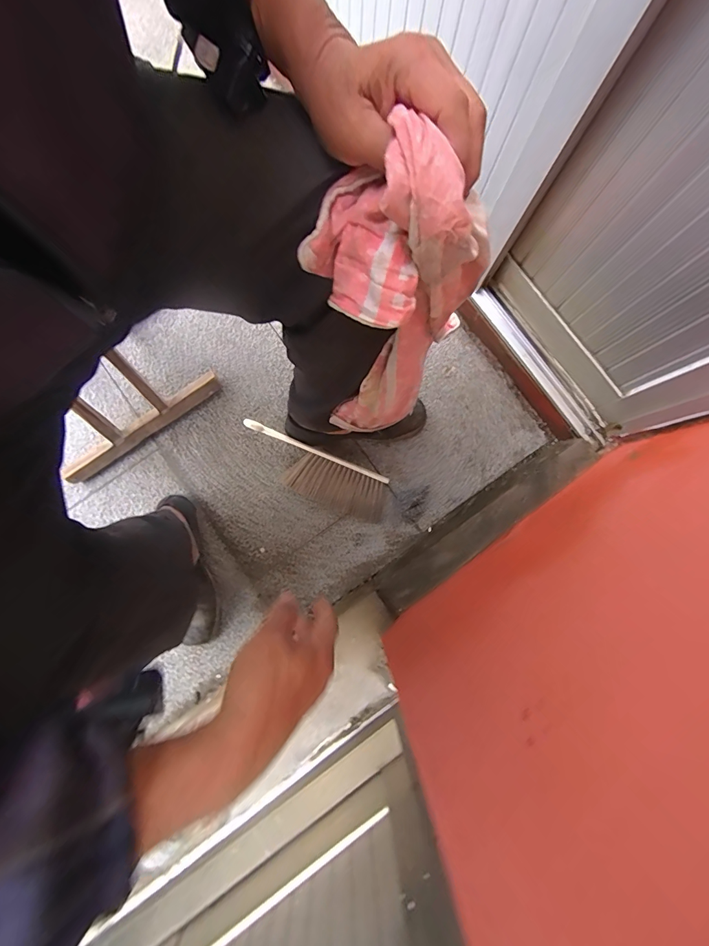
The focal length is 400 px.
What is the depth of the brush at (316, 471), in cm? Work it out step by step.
Edge pixels: (243, 424), (389, 486)
Real size across the line of sight: about 28.3 cm
Apparent size = sqrt((389 - 243)^2 + (486 - 424)^2) = 159 px
Depth = focal length * real size / apparent size = 400 * 28.3 / 159 = 71.2 cm
